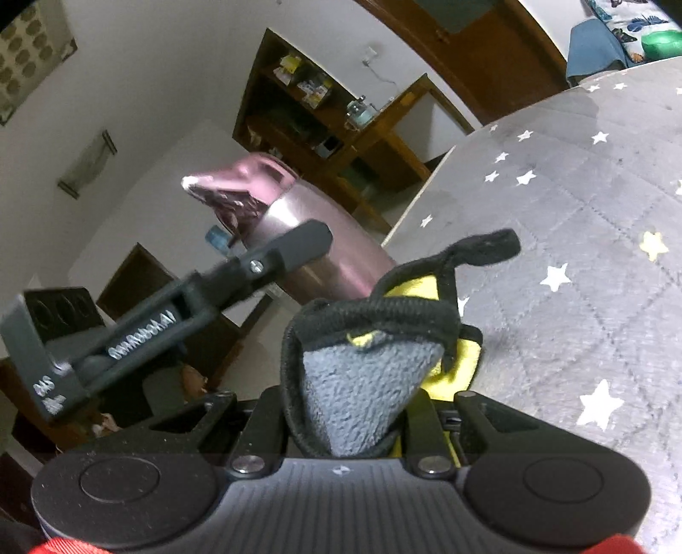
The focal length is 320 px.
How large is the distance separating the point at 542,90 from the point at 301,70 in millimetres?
2161

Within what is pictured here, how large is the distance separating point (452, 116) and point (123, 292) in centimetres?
440.2

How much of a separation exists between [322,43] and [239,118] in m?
1.915

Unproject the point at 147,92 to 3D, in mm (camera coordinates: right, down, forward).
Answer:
(-1956, -2038, 2252)

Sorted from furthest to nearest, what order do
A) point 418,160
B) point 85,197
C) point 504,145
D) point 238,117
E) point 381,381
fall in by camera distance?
point 238,117, point 85,197, point 418,160, point 504,145, point 381,381

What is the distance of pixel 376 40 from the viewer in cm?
178.3

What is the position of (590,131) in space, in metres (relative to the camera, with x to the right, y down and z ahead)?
(0.233, -0.155, 0.200)

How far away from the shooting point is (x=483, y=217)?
270 mm

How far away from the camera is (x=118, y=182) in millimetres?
3133

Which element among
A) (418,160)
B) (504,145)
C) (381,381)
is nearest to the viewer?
(381,381)

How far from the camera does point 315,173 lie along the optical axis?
369.7 cm

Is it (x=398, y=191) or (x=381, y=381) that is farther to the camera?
(x=398, y=191)

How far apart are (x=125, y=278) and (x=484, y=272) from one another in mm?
4652

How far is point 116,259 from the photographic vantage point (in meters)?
3.583

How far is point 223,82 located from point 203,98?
0.393 metres

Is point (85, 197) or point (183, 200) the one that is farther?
point (183, 200)

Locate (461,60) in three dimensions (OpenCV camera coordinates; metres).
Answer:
(0.869, -1.730, 1.743)

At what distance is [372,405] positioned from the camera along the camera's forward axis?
0.070 m

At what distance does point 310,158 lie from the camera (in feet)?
12.232

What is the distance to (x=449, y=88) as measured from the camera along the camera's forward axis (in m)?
1.843

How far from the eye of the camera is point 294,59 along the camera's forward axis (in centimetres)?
236.3

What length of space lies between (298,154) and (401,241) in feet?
12.560

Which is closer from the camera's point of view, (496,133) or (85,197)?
(496,133)
